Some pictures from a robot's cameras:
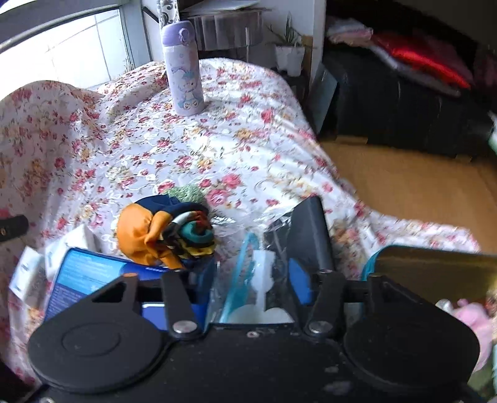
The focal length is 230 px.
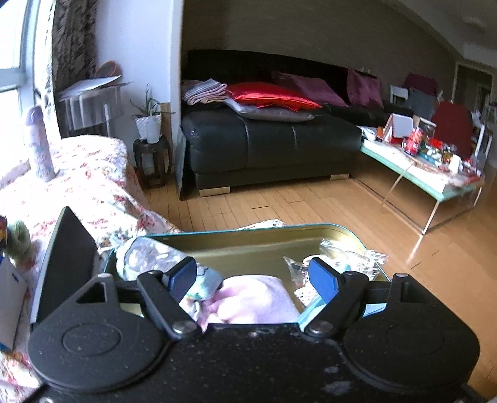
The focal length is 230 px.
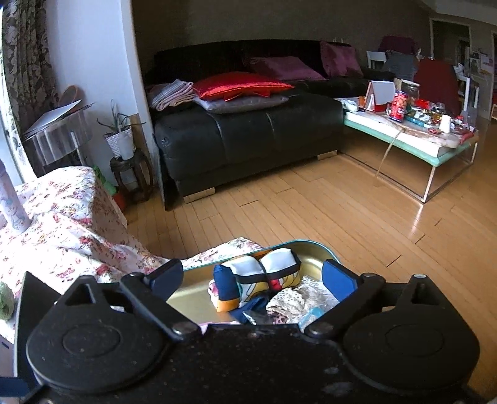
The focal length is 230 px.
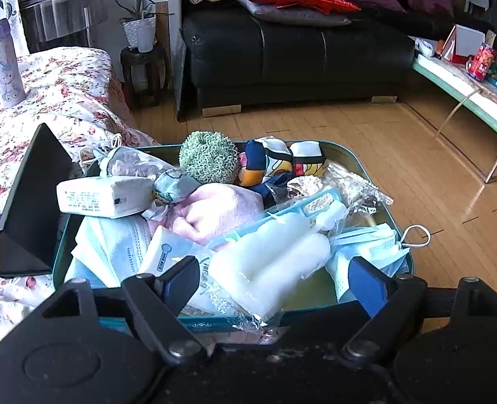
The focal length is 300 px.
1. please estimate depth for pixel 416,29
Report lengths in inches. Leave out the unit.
62.6
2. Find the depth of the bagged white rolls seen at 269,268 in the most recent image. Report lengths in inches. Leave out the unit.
7.6
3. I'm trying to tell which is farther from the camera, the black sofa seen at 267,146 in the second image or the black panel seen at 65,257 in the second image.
black sofa
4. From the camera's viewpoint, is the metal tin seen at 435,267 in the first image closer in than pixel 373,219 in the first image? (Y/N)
Y.
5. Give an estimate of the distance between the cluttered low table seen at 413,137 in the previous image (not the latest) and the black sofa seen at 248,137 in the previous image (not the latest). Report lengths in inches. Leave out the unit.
28.9
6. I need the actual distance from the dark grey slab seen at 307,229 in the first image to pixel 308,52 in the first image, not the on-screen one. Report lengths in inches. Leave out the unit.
41.6
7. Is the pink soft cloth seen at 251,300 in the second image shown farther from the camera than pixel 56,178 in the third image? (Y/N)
N.
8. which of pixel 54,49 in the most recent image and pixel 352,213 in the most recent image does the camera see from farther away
pixel 54,49 in the most recent image
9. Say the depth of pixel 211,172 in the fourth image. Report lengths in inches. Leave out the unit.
11.2
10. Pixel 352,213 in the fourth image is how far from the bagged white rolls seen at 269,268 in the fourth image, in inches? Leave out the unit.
4.0
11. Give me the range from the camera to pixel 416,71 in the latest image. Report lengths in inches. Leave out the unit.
47.8
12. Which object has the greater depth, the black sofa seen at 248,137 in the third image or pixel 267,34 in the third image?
pixel 267,34 in the third image
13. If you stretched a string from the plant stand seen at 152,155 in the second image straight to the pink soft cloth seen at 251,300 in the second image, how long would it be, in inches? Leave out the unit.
42.7
